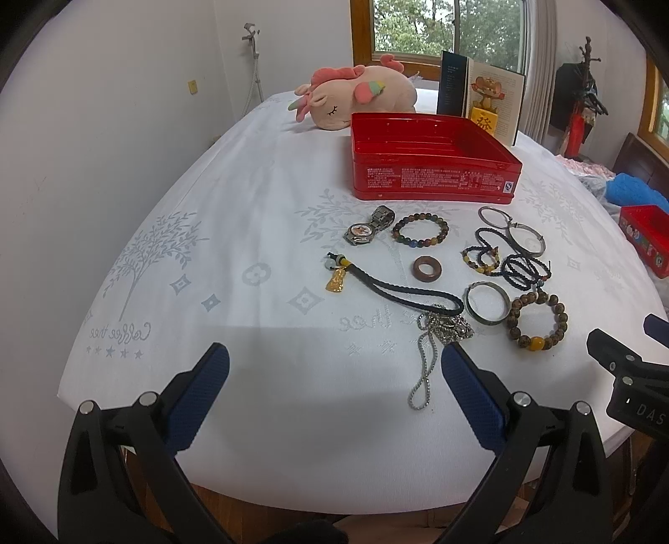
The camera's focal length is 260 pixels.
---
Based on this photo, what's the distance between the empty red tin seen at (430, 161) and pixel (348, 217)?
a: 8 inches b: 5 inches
b
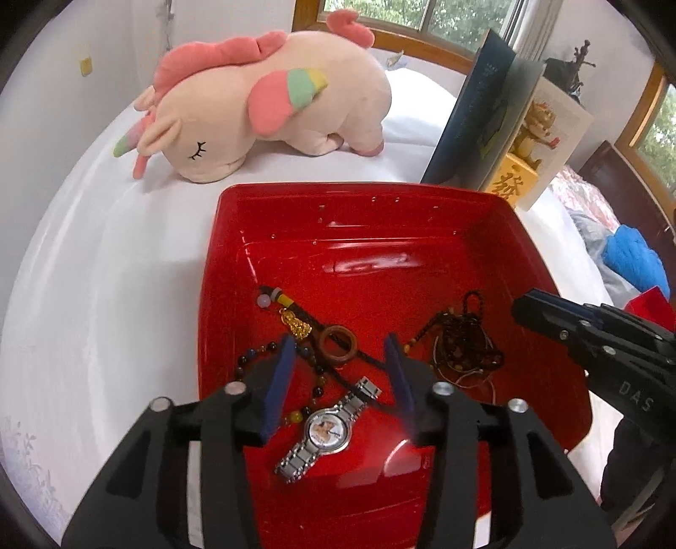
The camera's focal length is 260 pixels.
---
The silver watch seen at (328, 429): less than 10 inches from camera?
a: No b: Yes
b
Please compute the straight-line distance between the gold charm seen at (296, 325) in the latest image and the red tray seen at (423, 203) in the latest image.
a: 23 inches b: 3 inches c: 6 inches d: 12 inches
c
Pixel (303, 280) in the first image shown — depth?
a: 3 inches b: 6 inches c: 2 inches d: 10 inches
d
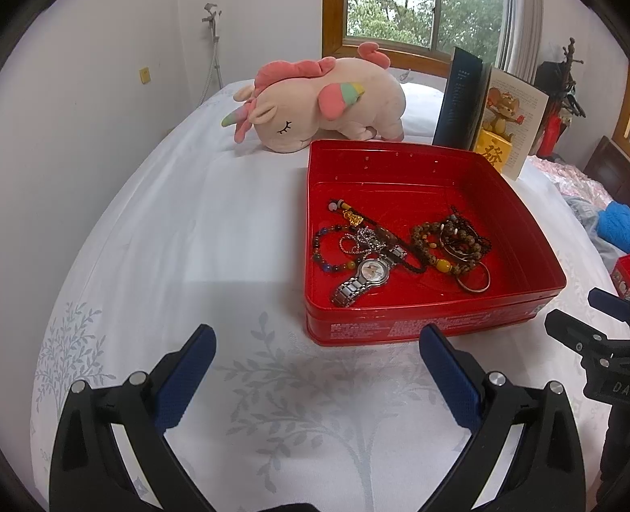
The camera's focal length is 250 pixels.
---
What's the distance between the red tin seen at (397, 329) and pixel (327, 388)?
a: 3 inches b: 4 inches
a
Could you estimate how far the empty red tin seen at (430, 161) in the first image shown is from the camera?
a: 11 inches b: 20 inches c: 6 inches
a
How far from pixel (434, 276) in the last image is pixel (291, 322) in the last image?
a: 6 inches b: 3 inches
a
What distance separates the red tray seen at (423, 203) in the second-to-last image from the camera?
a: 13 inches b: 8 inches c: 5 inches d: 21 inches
b
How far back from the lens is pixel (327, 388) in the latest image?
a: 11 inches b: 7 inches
b
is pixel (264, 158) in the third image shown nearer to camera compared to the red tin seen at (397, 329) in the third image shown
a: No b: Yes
a
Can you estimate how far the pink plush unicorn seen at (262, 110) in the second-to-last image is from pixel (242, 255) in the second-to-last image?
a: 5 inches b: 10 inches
a
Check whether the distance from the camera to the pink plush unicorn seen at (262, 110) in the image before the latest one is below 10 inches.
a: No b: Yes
b
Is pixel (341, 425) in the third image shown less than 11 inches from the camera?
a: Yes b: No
a
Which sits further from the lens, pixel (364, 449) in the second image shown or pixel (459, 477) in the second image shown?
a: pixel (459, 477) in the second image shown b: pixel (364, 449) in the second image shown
b
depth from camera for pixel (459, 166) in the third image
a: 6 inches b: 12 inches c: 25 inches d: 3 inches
b
